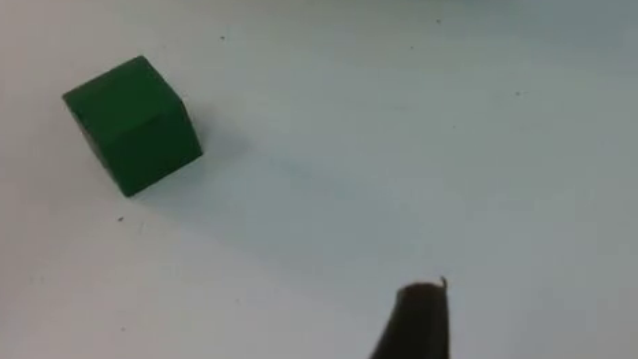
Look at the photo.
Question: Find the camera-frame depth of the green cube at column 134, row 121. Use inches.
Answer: 18 inches or so.

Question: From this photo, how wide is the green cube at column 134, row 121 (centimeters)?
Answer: Just about 5 centimeters.

